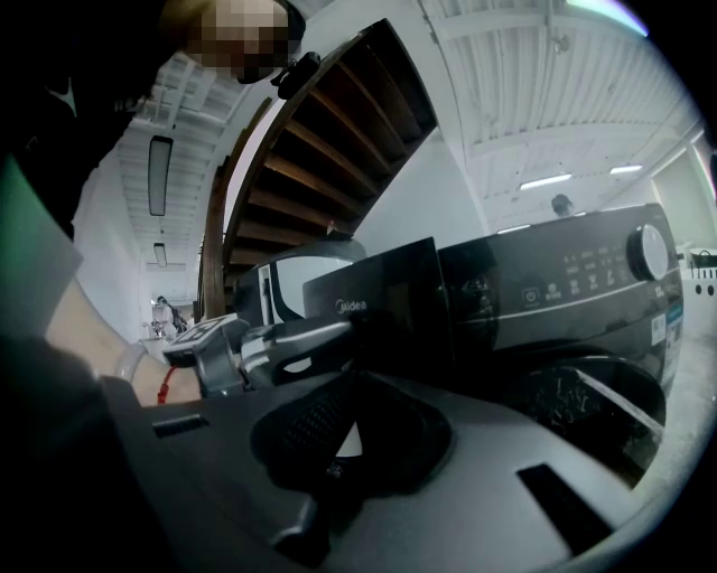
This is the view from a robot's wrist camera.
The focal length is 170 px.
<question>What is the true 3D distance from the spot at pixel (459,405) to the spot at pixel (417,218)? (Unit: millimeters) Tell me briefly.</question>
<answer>From the spot at pixel (459,405) to the spot at pixel (417,218) it is 1843 mm.</answer>
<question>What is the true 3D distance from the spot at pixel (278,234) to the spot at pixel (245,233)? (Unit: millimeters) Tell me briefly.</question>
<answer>From the spot at pixel (278,234) to the spot at pixel (245,233) it is 307 mm.</answer>
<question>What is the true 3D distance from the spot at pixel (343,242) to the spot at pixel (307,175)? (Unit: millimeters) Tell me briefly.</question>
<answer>From the spot at pixel (343,242) to the spot at pixel (307,175) it is 961 mm.</answer>
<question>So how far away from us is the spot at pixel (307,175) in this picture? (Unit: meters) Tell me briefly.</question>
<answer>Relative to the camera, the spot at pixel (307,175) sits at a depth of 1.191 m.</answer>
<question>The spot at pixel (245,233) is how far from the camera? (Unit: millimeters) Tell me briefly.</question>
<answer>In this image, the depth of the spot at pixel (245,233) is roughly 1176 mm.</answer>
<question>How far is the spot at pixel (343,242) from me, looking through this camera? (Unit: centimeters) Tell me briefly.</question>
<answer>The spot at pixel (343,242) sits 67.2 cm from the camera.</answer>
